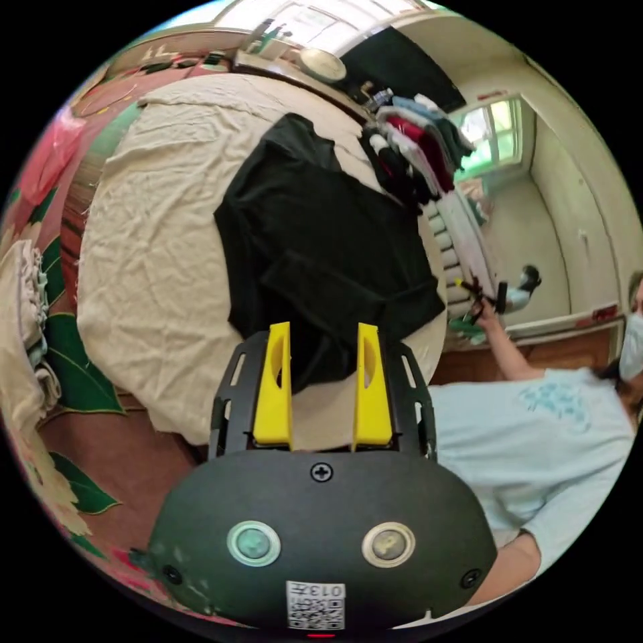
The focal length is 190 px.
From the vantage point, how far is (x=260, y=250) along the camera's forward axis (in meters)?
0.217

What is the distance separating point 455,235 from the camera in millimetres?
956

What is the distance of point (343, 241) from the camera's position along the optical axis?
319 millimetres

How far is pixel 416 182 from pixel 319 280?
1.863 feet

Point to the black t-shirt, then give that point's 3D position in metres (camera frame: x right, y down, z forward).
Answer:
(321,241), at (-0.002, -0.137, 0.284)

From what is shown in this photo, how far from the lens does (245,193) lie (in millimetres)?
208

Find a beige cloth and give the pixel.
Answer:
(154,254)

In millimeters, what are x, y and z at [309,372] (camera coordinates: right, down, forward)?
(-17, 58, 233)

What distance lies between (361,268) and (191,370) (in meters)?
0.310

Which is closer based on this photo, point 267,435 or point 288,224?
point 267,435

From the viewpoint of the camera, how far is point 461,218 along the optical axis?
0.907 m

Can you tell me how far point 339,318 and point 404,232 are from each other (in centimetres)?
42.1

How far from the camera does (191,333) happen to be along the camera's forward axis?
165mm

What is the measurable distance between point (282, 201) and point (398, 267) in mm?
316

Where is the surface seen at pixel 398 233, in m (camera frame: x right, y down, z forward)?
(0.217, -0.268, 0.477)

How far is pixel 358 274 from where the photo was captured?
0.326m

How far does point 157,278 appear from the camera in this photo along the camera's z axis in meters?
0.146

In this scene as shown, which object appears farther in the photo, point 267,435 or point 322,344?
point 322,344

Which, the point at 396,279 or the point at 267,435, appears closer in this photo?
the point at 267,435
